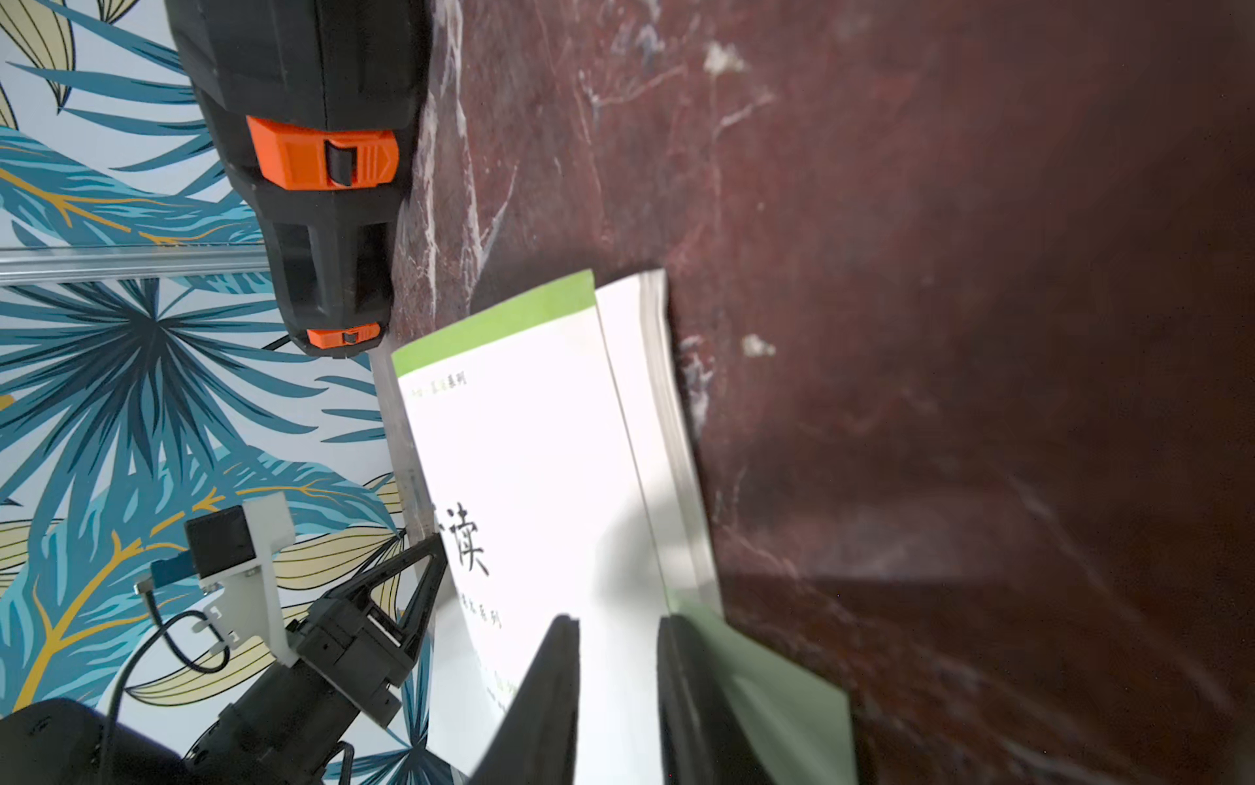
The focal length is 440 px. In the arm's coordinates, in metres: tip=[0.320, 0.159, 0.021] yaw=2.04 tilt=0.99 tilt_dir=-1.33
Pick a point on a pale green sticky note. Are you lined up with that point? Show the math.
Pale green sticky note: pixel (791, 710)
Spot straight below the gripper: (655, 618)
Offset right in the image ~ 0.032 m
Offset up in the image ~ 0.006 m (as if seen from straight overhead; perspective puts the point's pixel below the landing spot)
Image right, in the arm's axes = (cos(yaw), sin(yaw)) = (cos(2.04), sin(2.04)) = (-0.452, 0.892)
Image up, in the arm's axes = (-sin(yaw), cos(yaw)) = (-0.892, -0.452)
Move = offset right * image right + offset up * image up = 0.032 * (-0.452, 0.892) + 0.006 * (-0.892, -0.452) = (-0.020, 0.026) m
Goal = tip + move = (0.320, 0.159) + (-0.020, 0.026) = (0.300, 0.185) m
Distance to move = sqrt((-0.020)**2 + 0.026**2) = 0.033 m
Lined up (within 0.02 m)? 0.033 >= 0.02, so no
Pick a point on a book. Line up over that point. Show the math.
Book: pixel (538, 390)
Spot straight below the gripper: (655, 618)
Offset right in the image ~ -0.044 m
Offset up in the image ~ 0.041 m
Image right, in the arm's axes = (cos(yaw), sin(yaw)) = (cos(2.04), sin(2.04)) = (-0.452, 0.892)
Image up, in the arm's axes = (-sin(yaw), cos(yaw)) = (-0.892, -0.452)
Move = offset right * image right + offset up * image up = -0.044 * (-0.452, 0.892) + 0.041 * (-0.892, -0.452) = (-0.017, -0.058) m
Goal = tip + move = (0.320, 0.159) + (-0.017, -0.058) = (0.303, 0.101) m
Distance to move = sqrt((-0.017)**2 + (-0.058)**2) = 0.060 m
Lined up already (within 0.02 m)? 0.060 >= 0.02, so no
